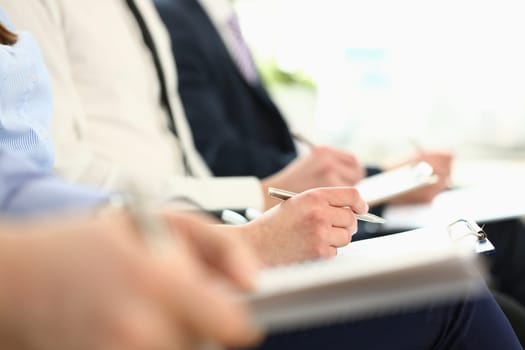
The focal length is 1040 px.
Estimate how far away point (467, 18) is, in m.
2.88
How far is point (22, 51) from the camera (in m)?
1.22
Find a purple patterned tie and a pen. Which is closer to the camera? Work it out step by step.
Purple patterned tie: at (242, 52), depth: about 210.8 cm
Pen: at (291, 194), depth: about 114.6 cm
Comparison: 114.6 < 210.8
Closer: pen
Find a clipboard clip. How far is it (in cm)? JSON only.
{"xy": [469, 231], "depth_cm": 115.0}
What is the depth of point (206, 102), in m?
1.79
